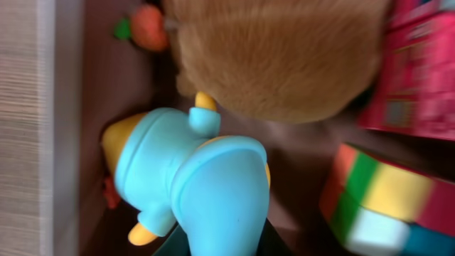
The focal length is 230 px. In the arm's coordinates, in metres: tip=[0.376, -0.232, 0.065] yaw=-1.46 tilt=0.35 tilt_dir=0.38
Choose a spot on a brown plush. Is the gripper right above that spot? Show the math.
Brown plush: pixel (280, 56)
Where the gripper would land: (236, 162)
Error right in the picture ≈ 0.021 m
Error up in the picture ≈ 0.062 m
Picture right, in the arm's axes = (cos(yaw), sin(yaw)) = (cos(-1.46), sin(-1.46)) = (0.111, -0.994)
Picture up, in the arm's axes = (-sin(yaw), cos(yaw)) = (0.994, 0.111)
Move = error right * picture right + error up * picture up = 0.021 * (0.111, -0.994) + 0.062 * (0.994, 0.111) = (0.064, -0.014) m
New position = tip + move = (0.376, -0.232) + (0.064, -0.014) = (0.440, -0.246) m
Length of the move = sqrt(0.064^2 + (-0.014)^2) = 0.066 m
Lined up (within 0.02 m)? 0.066 >= 0.02, so no
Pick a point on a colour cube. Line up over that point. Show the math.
Colour cube: pixel (387, 205)
Where the gripper would land: (236, 162)
Error right in the picture ≈ 0.077 m
Error up in the picture ≈ -0.005 m
Picture right, in the arm's axes = (cos(yaw), sin(yaw)) = (cos(-1.46), sin(-1.46)) = (0.111, -0.994)
Picture up, in the arm's axes = (-sin(yaw), cos(yaw)) = (0.994, 0.111)
Move = error right * picture right + error up * picture up = 0.077 * (0.111, -0.994) + (-0.005) * (0.994, 0.111) = (0.004, -0.077) m
New position = tip + move = (0.376, -0.232) + (0.004, -0.077) = (0.380, -0.309) m
Length of the move = sqrt(0.004^2 + (-0.077)^2) = 0.077 m
Lined up already (within 0.02 m)? 0.077 >= 0.02, so no
